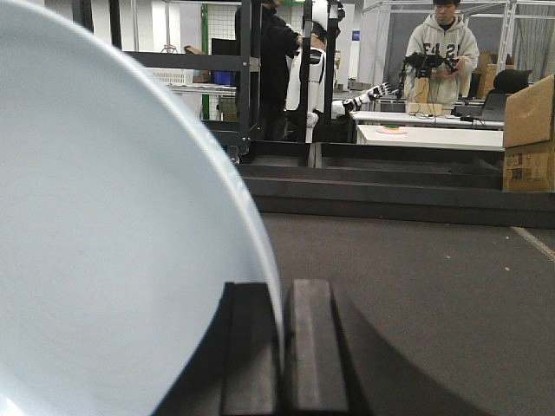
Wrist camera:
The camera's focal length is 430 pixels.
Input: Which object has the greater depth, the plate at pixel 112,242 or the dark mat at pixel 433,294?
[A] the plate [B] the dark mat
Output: B
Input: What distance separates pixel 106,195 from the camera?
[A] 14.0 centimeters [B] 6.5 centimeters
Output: A
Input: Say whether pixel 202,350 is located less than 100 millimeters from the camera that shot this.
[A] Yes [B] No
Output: A
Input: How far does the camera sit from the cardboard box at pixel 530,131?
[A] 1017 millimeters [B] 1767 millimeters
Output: A
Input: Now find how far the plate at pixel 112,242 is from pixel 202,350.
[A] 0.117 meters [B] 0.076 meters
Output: B
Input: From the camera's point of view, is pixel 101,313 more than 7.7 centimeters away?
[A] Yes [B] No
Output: A
